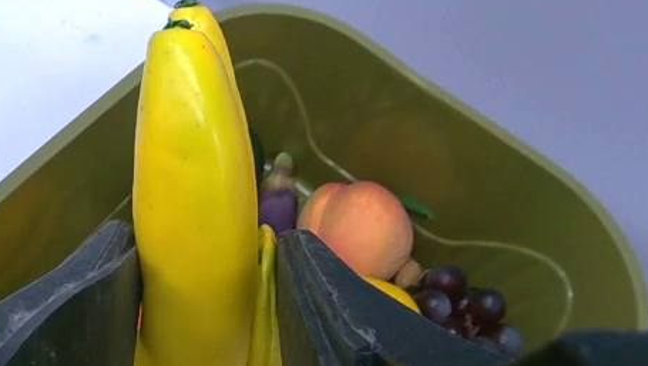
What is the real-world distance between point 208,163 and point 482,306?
0.919 feet

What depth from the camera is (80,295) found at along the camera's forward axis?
0.292 feet

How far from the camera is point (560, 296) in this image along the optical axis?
1.235 feet

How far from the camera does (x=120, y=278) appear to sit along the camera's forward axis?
110 millimetres

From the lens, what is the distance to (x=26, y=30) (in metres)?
0.483

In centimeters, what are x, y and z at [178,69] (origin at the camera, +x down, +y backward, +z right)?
(-2.3, -11.9, -2.9)

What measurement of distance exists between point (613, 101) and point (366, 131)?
186 millimetres

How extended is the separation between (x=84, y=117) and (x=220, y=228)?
0.598ft

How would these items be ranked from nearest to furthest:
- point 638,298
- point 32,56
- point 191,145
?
point 191,145, point 638,298, point 32,56

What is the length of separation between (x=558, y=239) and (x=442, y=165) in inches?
3.00

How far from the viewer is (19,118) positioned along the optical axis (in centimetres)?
44.4

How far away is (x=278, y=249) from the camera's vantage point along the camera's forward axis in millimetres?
136

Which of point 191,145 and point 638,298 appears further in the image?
point 638,298

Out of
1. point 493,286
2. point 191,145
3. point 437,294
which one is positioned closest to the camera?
point 191,145

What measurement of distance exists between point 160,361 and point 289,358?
0.100 ft

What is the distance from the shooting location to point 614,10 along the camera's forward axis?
421mm

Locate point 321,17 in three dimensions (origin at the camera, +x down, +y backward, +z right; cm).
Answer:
(-9.5, -35.7, -0.3)

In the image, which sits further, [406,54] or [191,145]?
[406,54]

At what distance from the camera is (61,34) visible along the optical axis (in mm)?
492

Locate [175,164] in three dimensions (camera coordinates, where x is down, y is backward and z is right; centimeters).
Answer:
(-0.4, -11.9, -2.9)

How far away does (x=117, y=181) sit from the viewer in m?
0.324

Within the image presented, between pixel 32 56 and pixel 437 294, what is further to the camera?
pixel 32 56

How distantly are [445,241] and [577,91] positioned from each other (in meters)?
0.150
